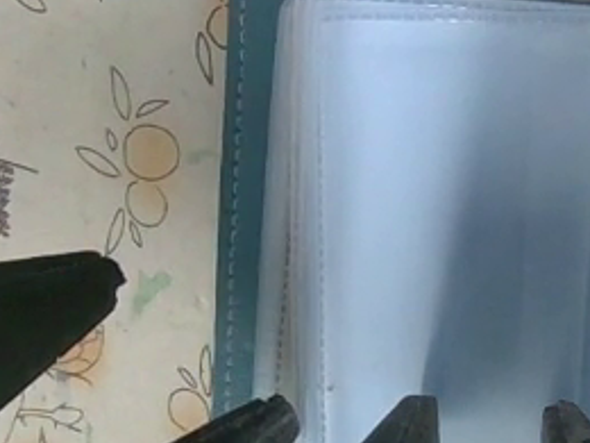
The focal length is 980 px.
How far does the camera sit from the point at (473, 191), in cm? Approx. 15.1 cm.
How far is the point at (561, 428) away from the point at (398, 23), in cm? Approx. 6.9 cm.
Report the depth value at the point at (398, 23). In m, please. Approx. 0.156 m.
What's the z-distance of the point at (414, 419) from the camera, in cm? Approx. 13.2 cm.
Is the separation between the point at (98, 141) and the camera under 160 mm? Nope.
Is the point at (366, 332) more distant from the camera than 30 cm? Nope.
